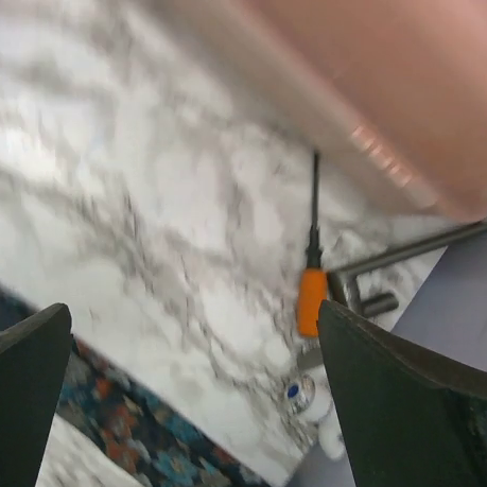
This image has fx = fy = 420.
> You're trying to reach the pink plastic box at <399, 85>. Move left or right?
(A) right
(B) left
A
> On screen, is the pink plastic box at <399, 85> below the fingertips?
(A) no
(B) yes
A
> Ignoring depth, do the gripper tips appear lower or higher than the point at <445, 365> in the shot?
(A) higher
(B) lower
A
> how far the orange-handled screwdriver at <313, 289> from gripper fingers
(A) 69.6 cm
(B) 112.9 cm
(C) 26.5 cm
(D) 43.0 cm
C
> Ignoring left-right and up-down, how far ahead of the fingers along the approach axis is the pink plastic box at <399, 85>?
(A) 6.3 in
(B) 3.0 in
A
